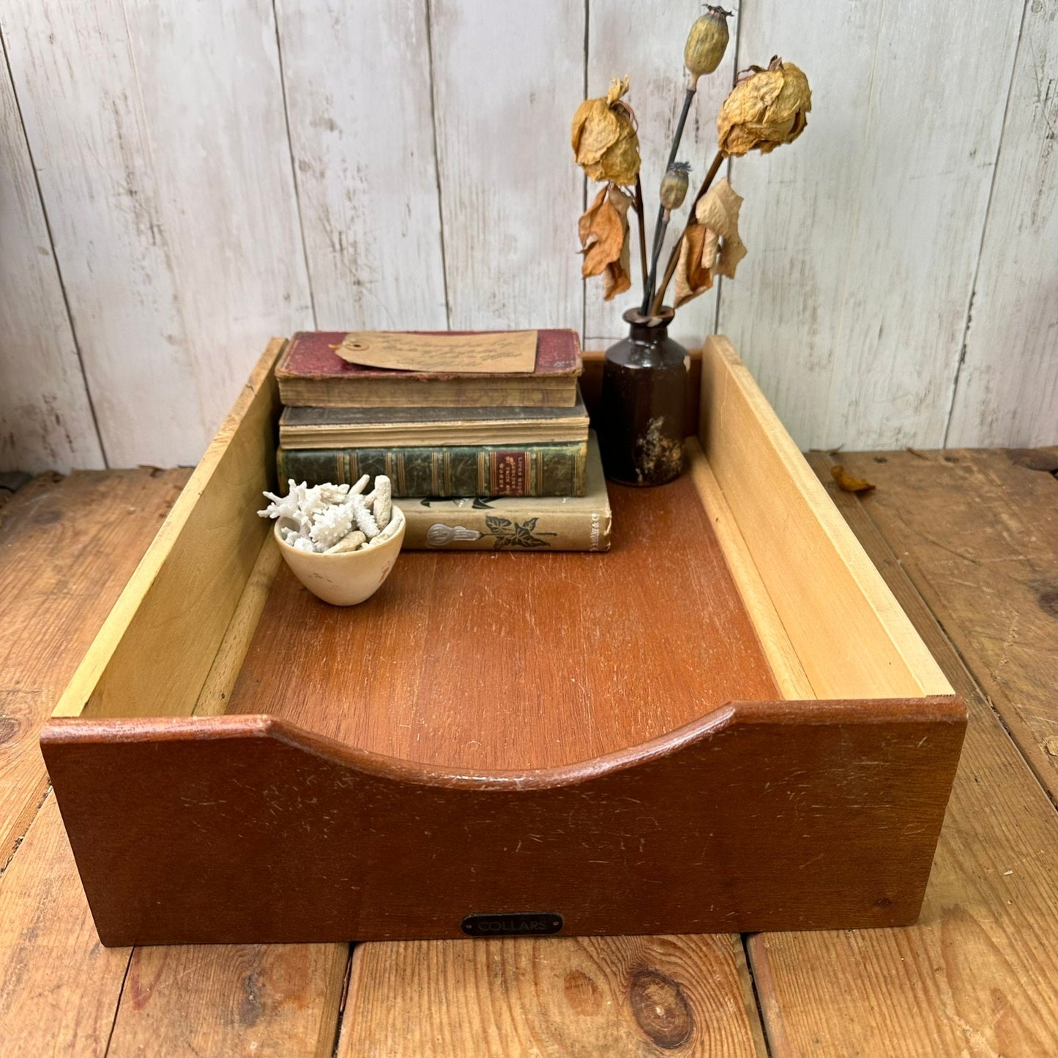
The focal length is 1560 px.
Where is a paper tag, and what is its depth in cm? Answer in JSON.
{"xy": [442, 352], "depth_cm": 79.0}
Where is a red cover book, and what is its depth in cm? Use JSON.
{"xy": [425, 387], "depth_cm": 77.4}
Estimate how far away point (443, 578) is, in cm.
76.0
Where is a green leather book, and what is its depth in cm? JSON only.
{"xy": [446, 468], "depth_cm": 77.6}
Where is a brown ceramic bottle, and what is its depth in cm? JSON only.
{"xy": [643, 403], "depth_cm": 80.9}
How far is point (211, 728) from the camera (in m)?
0.561
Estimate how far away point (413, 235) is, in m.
0.843
